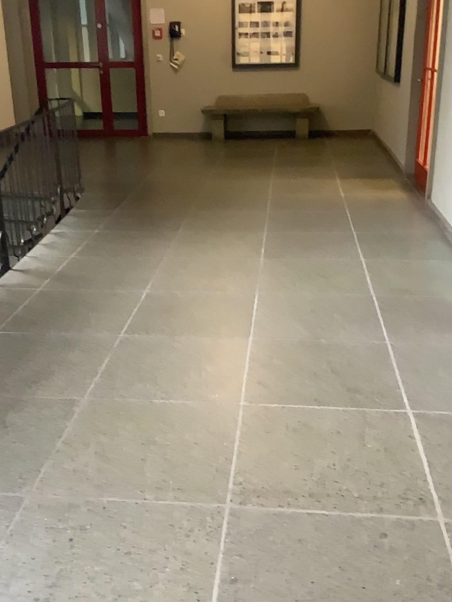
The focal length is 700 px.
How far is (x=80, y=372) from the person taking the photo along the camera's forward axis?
10.8 feet

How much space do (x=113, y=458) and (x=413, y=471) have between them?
3.58 feet

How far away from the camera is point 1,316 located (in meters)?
3.90

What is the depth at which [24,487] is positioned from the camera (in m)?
2.46

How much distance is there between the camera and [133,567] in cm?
210

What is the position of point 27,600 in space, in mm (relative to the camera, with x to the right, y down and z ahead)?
(-556, 838, 1981)

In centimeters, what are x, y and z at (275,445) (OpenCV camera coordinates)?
(19, 55, 271)

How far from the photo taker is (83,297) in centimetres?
416

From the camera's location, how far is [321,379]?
3.20m

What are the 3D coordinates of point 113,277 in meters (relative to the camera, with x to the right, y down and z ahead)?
(-0.72, -0.15, 4.46)

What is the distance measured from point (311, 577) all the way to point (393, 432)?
875 millimetres

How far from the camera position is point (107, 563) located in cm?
211

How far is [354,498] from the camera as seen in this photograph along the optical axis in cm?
240

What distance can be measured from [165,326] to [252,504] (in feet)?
5.08

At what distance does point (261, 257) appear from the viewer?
4793 mm

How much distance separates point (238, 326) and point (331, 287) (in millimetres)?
806
